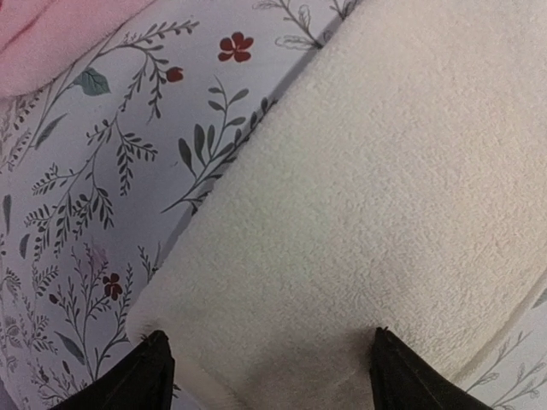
Operator: Is the cream towel near (359, 196) leftward or rightward of the gripper?
Robot: Right.
Operator: Tell me whether the jaws would still fall short of the cream towel near (359, 196) once pushed 11 mm along their axis. Yes or no?
Robot: Yes.
